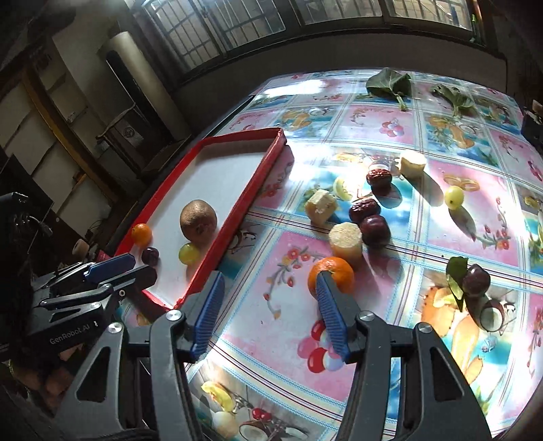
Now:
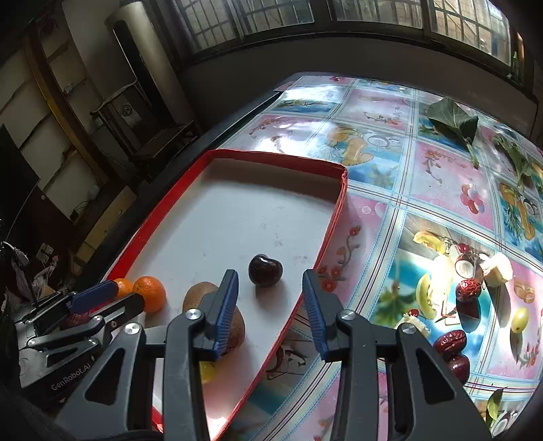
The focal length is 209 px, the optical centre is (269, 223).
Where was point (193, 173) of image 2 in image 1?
[189, 158]
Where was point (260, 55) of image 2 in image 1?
[242, 68]
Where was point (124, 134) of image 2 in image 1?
[129, 154]
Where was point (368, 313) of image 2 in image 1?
[297, 203]
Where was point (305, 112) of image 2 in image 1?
[269, 106]
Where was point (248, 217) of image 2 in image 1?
[225, 172]
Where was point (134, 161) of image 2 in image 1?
[141, 177]
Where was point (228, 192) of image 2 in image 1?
[213, 163]
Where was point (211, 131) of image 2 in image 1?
[202, 132]
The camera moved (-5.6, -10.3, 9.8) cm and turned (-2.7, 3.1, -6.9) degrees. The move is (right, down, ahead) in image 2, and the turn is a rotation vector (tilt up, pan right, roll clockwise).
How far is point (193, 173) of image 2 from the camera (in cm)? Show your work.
Same point in image 1: (189, 158)
Lens distortion: too large to triangulate
Estimated depth ≈ 27.4 cm
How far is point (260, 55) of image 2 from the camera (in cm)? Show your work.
Same point in image 1: (242, 68)
Lens distortion: too large to triangulate
Estimated depth ≈ 108.0 cm
